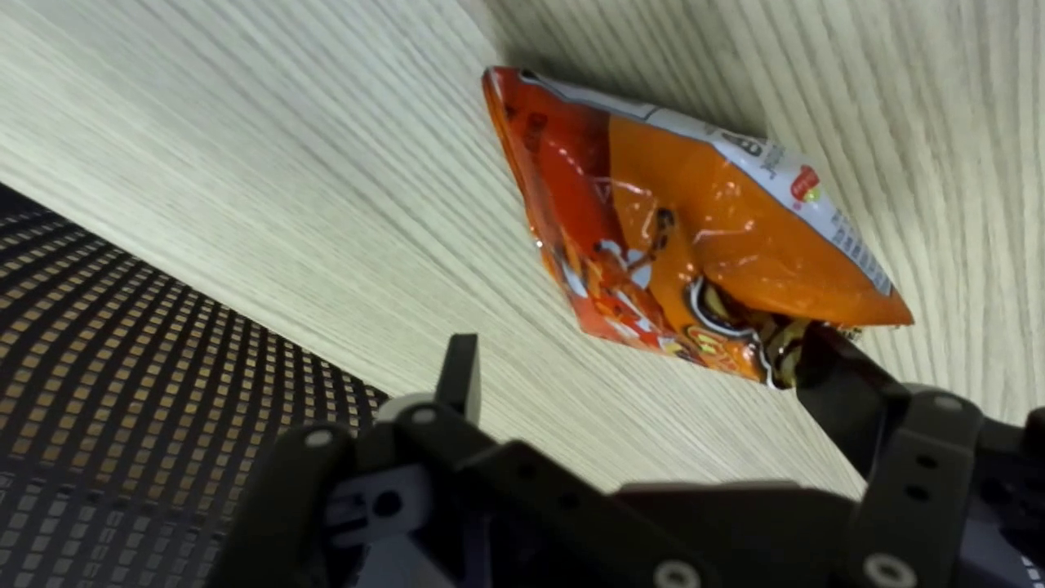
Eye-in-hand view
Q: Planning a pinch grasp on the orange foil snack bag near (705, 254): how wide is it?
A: roughly 6 centimetres
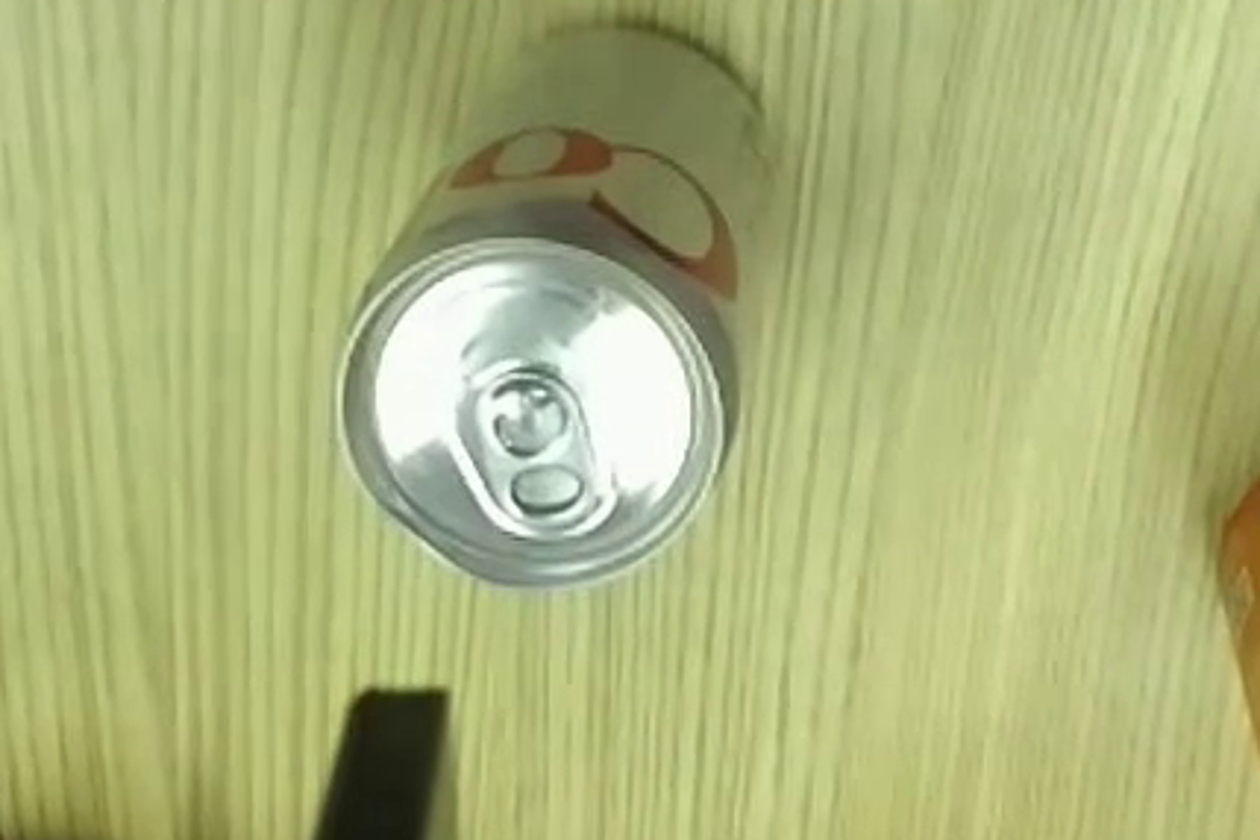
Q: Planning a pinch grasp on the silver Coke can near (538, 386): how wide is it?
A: roughly 5 centimetres
